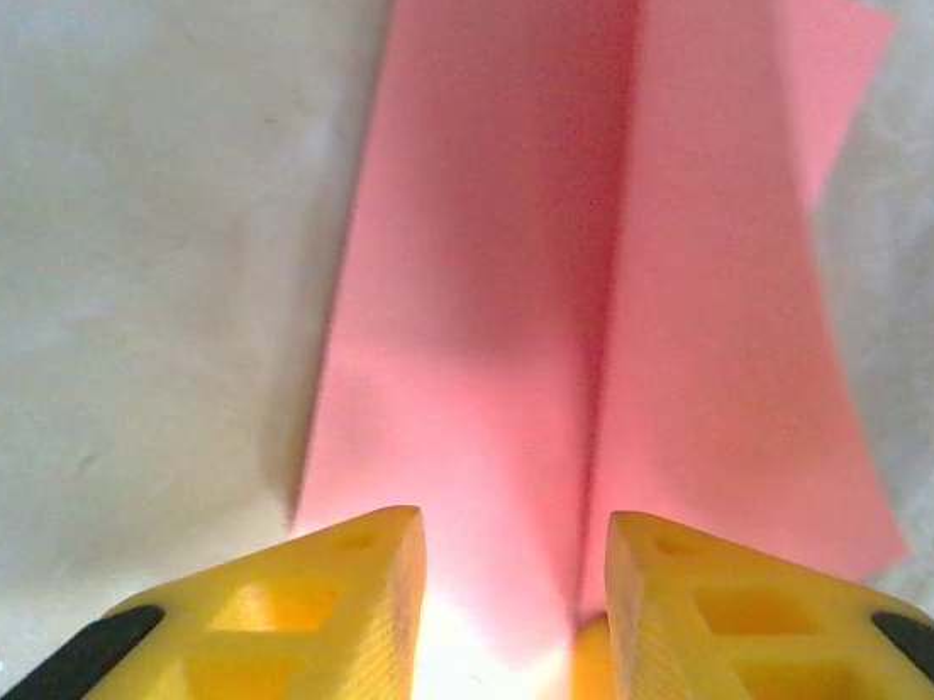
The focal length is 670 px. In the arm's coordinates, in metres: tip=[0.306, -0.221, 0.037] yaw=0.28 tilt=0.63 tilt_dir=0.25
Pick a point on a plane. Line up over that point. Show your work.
Plane: at (522, 226)
Spot straight below the gripper: (432, 452)
Gap right in the picture ≈ 0.018 m
Gap up in the picture ≈ 0.037 m
Picture right, in the arm's axes = (cos(yaw), sin(yaw)) = (cos(0.28), sin(0.28)) = (0.961, 0.276)
Picture up, in the arm's axes = (-sin(yaw), cos(yaw)) = (-0.276, 0.961)
Move = gap right × picture right + gap up × picture up = 0.018 × (0.961, 0.276) + 0.037 × (-0.276, 0.961) = (0.007, 0.041) m
Target = tip + move = (0.306, -0.221) + (0.007, 0.041) = (0.313, -0.180) m
Distance to move = √(0.007² + 0.041²) = 0.042 m
Lined up before moving (within 0.02 m)? 0.042 ≥ 0.02, so no
